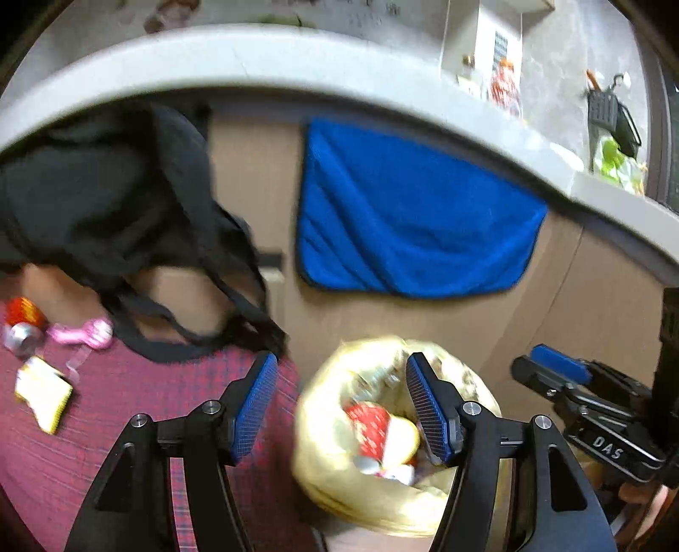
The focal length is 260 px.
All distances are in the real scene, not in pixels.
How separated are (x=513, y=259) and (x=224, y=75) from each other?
1.337 feet

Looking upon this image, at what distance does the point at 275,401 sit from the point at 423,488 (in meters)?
0.178

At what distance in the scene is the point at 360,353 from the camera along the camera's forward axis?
1.041 ft

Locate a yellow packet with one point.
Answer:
[43, 393]

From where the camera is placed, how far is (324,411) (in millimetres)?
232

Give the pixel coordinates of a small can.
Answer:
(21,327)

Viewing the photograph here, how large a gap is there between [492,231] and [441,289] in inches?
4.05

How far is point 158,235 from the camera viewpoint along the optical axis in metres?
0.206

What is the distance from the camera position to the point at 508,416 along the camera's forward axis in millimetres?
392

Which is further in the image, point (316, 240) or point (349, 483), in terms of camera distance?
point (316, 240)

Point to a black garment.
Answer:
[106, 212]

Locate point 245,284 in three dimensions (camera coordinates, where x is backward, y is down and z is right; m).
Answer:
(-0.247, -0.002, -0.094)

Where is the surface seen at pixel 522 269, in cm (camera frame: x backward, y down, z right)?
(-34.1, -2.8, 28.7)

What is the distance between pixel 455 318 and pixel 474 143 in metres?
0.249

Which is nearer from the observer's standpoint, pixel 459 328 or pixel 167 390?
pixel 167 390

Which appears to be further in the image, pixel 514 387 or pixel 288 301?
pixel 514 387

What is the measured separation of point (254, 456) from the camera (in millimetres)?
185

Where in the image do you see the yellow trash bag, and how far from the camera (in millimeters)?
(340, 493), 166 millimeters

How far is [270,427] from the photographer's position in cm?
22.3

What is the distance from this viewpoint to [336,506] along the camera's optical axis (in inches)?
6.23

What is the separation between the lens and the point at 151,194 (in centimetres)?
17.8
